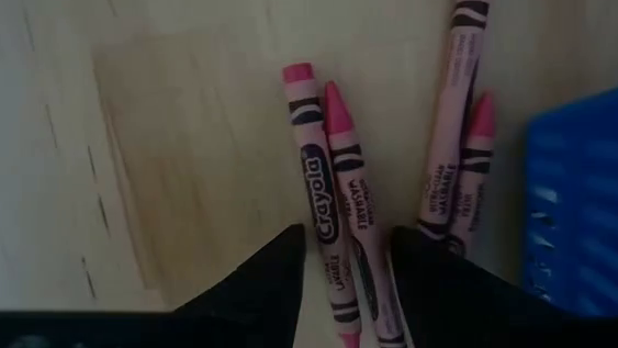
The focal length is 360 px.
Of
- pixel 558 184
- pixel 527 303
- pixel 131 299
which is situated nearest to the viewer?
pixel 527 303

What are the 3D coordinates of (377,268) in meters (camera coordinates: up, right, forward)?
(-0.027, 0.020, 0.102)

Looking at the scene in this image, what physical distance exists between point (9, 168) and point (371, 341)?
0.394 feet

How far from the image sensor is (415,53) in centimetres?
9.9

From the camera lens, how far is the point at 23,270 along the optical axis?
107mm

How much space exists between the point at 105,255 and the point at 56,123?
40 millimetres

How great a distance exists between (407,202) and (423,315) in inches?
1.38

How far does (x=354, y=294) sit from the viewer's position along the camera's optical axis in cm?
10.5

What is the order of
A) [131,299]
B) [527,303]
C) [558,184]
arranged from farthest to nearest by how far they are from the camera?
[131,299], [558,184], [527,303]

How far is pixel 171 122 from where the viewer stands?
10.1cm

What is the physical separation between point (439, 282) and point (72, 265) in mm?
105

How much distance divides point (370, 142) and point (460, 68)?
31mm

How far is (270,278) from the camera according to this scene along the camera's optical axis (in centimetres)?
7.0

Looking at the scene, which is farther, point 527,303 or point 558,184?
point 558,184

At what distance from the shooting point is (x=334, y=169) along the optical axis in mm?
99

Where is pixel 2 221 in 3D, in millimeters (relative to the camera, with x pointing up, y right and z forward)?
(-14, -89, 105)

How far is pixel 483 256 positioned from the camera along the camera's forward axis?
4.34 inches

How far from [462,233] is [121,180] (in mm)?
100

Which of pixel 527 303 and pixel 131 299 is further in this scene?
pixel 131 299

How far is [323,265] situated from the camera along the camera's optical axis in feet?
0.338

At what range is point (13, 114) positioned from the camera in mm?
100

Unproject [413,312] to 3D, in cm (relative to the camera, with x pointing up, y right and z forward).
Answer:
(-3.5, 2.6, 8.7)
